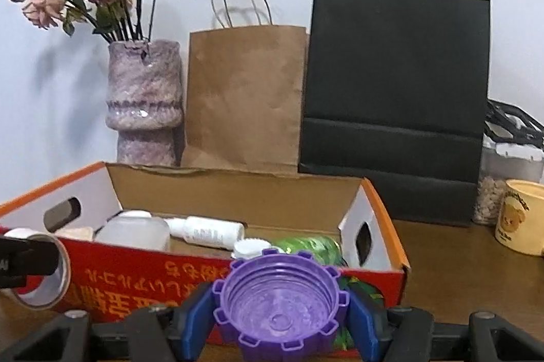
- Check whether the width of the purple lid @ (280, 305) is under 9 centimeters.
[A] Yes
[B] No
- [A] Yes
